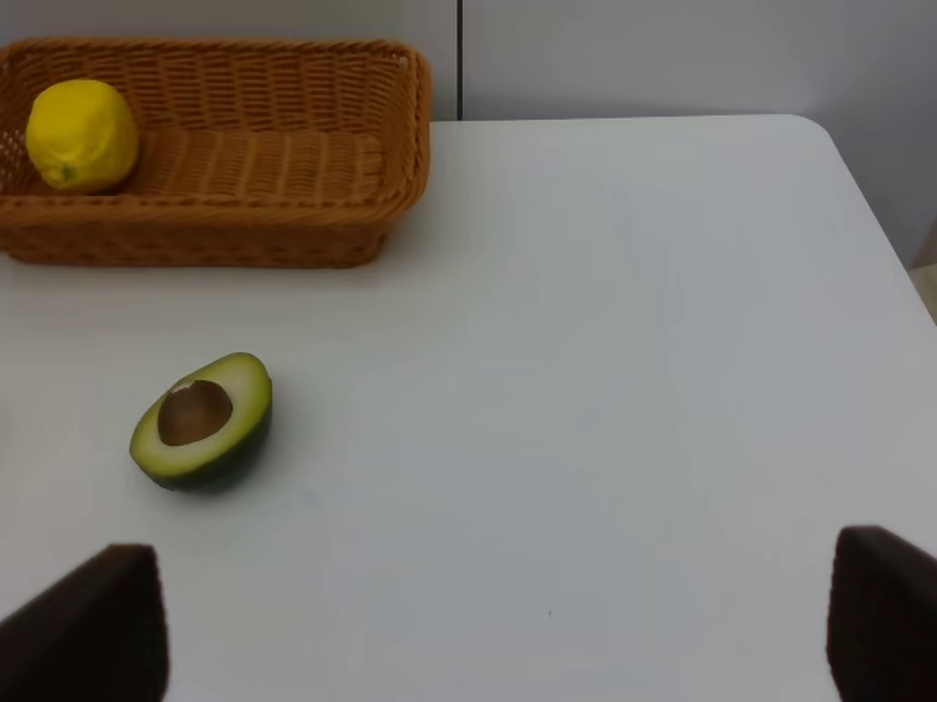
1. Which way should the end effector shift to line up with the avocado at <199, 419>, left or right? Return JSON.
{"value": "left"}
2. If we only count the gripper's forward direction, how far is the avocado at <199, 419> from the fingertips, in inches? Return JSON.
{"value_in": 11.3}
